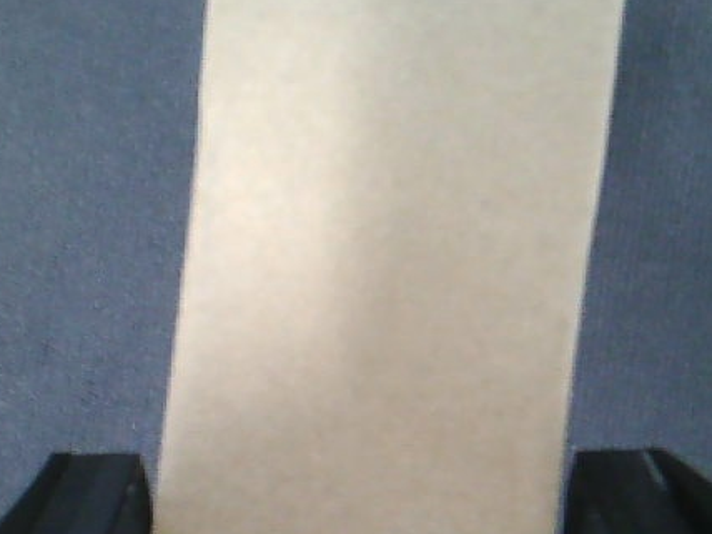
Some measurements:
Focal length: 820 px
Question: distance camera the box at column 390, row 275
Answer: About 9.8 cm.

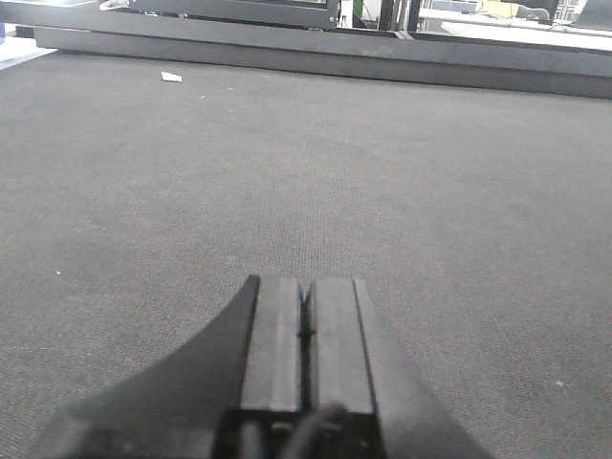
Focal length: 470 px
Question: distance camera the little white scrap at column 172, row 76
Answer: About 79.5 cm.

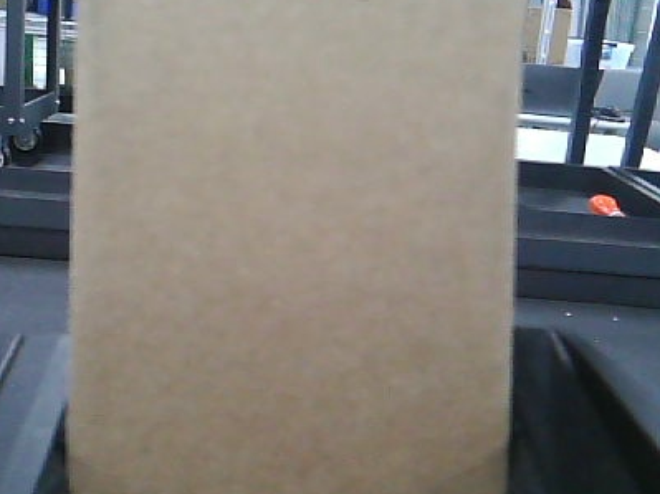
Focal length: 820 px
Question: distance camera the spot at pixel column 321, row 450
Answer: About 9.7 cm.

